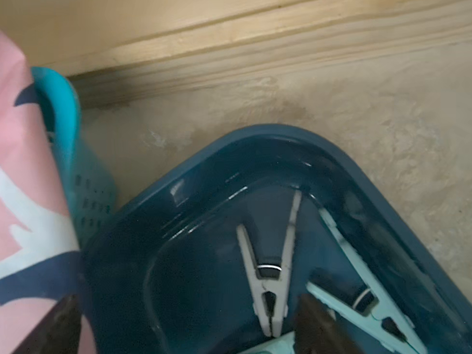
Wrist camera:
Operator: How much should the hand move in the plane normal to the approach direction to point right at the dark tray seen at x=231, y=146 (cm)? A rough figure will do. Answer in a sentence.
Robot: Aiming the tool tip at the dark tray seen at x=231, y=146 without moving forward requires 2 centimeters to the right and 0 centimeters up.
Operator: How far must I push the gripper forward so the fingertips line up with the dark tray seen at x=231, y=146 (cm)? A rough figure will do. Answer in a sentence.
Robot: Only counting the approach direction, the dark tray seen at x=231, y=146 is forward of the fingertip plane by 9 centimeters.
